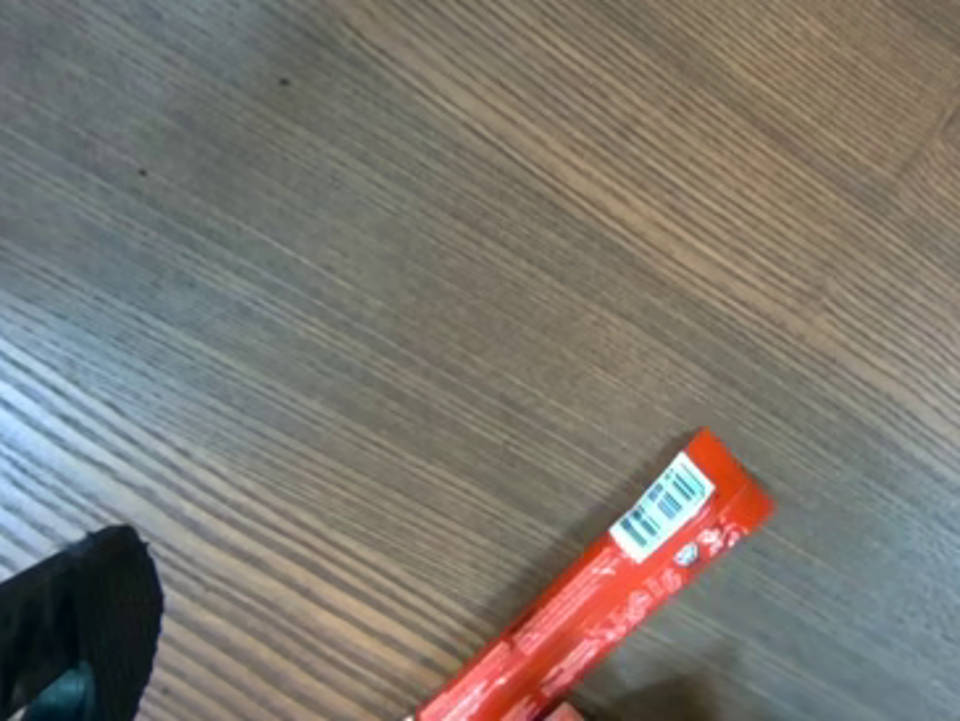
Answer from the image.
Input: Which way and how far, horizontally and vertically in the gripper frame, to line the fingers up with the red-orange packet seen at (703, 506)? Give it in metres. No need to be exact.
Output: To line the gripper up with the red-orange packet seen at (703, 506) in its own frame, it should move 0.03 metres right and 0.10 metres down.
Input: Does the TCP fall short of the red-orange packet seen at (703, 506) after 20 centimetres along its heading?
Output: No.
